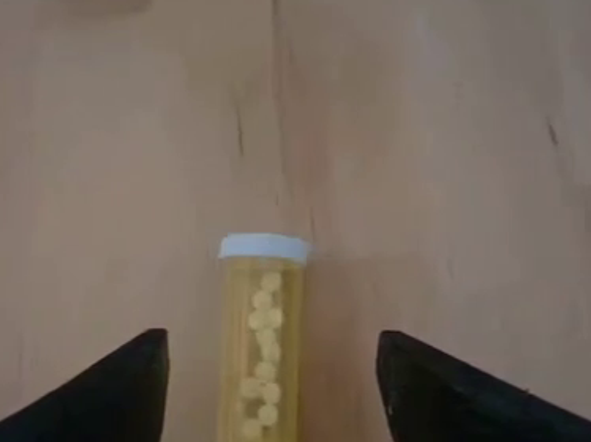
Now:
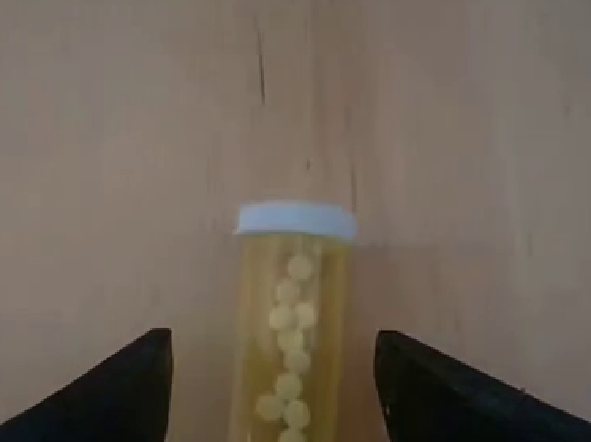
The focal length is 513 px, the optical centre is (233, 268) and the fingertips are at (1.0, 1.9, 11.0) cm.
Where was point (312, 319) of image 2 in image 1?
[280, 321]
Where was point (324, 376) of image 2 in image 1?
[288, 363]
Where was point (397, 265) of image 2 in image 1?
[351, 278]
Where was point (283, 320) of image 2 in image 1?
[259, 322]
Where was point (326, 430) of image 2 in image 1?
[290, 403]
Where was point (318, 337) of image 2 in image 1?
[284, 334]
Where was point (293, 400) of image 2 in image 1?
[268, 382]
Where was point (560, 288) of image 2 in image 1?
[477, 292]
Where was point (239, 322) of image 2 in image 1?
[224, 325]
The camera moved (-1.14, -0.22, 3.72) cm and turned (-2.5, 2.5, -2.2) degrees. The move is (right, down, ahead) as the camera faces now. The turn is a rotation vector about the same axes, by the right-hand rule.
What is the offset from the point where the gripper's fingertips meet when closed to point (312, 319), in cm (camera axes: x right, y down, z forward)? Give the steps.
In image 1: (280, 321)
Lens distortion: small
Corrected for the turn = (280, 321) rotated by (2.5, -2.5, 2.2) degrees = (256, 300)
Disparity in x = 256 - 312 = -56 px
Pixels from centre = 256 - 233 = 23 px
Depth = (focal length * move right - pixels from centre * move ahead) / disparity = (513 * (-1.14) - 23 * 3.72) / (-56) = (-584.82 - 85.56) / (-56) = -670.38 / (-56) = 12.0 cm
Right of the camera = (x - centre x) * depth / focal length = (312 - 233) * 12.0 / 513 = 1.8 cm
Down from the camera = (y - centre y) * depth / focal length = (319 - 268) * 12.0 / 513 = 1.2 cm
Offset = (right, down, depth) - fingertips = (1.8, 1.2, 12.0) - (1.0, 1.9, 11.0) = (0.8, -0.7, 1.0) cm
If I closed now, would that point be between the fingertips? maybe
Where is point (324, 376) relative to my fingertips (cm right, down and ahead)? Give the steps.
In image 1: (288, 363)
Lens distortion: small
Corrected for the turn = (288, 363) rotated by (2.5, -2.5, 2.2) degrees = (262, 341)
Disparity in x = 262 - 324 = -62 px
Pixels from centre = 262 - 233 = 29 px
Depth = (focal length * move right - pixels from centre * move ahead) / disparity = (513 * (-1.14) - 29 * 3.72) / (-62) = (-584.82 - 107.88) / (-62) = -692.7 / (-62) = 11.2 cm
Right of the camera = (x - centre x) * depth / focal length = (324 - 233) * 11.2 / 513 = 2.0 cm
Down from the camera = (y - centre y) * depth / focal length = (376 - 268) * 11.2 / 513 = 2.4 cm
Offset = (right, down, depth) - fingertips = (2.0, 2.4, 11.2) - (1.0, 1.9, 11.0) = (1.0, 0.5, 0.2) cm
If I closed now, would that point be between the fingertips? yes
